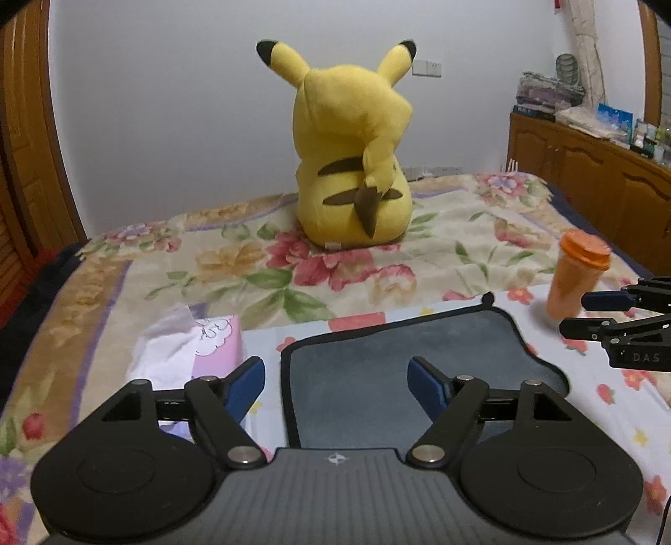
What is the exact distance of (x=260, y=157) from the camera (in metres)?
1.392

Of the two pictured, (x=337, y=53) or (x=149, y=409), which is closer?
(x=149, y=409)

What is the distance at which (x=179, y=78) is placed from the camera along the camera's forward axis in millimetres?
1059

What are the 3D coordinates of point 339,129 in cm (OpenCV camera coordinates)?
(0.0, -27.1, 47.9)

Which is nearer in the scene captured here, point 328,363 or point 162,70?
point 328,363

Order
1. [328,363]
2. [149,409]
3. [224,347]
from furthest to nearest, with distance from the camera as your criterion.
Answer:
[328,363], [224,347], [149,409]

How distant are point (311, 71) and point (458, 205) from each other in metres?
0.503

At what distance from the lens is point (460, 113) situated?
56.90 inches

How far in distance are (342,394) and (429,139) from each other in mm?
1611

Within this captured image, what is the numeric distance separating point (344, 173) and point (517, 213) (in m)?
0.534

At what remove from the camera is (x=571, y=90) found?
3.554 ft

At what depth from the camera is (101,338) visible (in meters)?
0.385

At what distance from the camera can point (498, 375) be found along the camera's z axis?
303 millimetres

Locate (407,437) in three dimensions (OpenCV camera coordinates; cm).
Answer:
(6.1, 13.1, 25.0)

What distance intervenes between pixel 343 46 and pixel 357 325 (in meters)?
1.417

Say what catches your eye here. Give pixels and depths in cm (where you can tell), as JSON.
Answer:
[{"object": "pale flower-print sheet", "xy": [621, 403]}, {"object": "wooden cabinet", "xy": [596, 176], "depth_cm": 100.5}, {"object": "yellow plush toy", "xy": [357, 151], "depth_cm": 51.6}, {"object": "dark grey towel", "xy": [403, 361]}, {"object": "bed", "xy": [126, 268], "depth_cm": 54.6}, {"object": "pink tissue box", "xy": [210, 340], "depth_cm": 30.1}]

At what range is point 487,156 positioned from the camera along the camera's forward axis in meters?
1.624

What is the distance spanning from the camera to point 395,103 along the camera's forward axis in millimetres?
460
